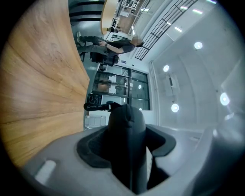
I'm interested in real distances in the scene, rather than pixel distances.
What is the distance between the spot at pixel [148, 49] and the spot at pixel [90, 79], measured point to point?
4.40 m

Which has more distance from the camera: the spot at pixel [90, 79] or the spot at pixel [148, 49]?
the spot at pixel [148, 49]

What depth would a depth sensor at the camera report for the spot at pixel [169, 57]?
2.94 m

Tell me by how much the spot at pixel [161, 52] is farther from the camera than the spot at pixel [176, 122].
0.71 m

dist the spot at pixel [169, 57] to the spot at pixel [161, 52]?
0.80 m

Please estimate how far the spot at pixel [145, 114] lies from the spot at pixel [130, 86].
2.32 m

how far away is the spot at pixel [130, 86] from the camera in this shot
4.11 m

